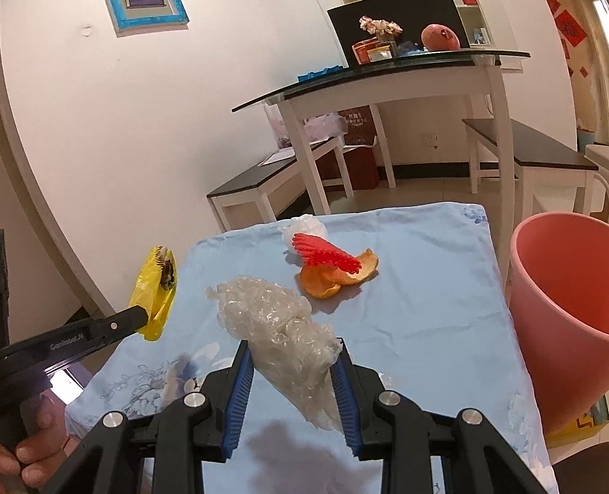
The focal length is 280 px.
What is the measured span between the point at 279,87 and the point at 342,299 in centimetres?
180.9

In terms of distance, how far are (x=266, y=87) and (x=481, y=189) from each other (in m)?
1.475

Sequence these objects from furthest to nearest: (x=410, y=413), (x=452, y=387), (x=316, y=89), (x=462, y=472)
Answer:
(x=316, y=89) → (x=452, y=387) → (x=410, y=413) → (x=462, y=472)

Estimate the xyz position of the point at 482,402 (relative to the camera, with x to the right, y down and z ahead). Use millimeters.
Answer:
(134, 109, 150)

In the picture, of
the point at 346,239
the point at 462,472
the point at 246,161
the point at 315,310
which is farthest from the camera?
the point at 246,161

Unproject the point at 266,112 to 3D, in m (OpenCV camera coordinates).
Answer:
(-0.224, -0.843, 1.576)

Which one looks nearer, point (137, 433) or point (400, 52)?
point (137, 433)

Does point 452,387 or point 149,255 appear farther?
point 149,255

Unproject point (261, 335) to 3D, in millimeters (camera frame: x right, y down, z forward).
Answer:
(-18, 36, 109)

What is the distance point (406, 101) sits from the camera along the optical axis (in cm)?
158.3

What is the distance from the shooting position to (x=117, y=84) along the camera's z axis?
0.778 meters

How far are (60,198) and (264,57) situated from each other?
4.853 ft

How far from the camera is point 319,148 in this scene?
57.87 inches

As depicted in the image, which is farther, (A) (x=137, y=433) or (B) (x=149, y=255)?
(B) (x=149, y=255)

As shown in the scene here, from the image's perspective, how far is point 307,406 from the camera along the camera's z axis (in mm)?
109

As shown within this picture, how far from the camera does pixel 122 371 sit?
29.3cm

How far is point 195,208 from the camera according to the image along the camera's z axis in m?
1.171

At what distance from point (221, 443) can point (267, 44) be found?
6.844 ft

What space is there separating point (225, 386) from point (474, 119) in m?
1.652

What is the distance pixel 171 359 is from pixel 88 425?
0.504 feet

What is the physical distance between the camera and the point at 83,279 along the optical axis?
32.43 inches

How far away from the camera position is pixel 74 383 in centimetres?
46.0

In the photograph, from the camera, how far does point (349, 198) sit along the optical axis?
6.070 ft
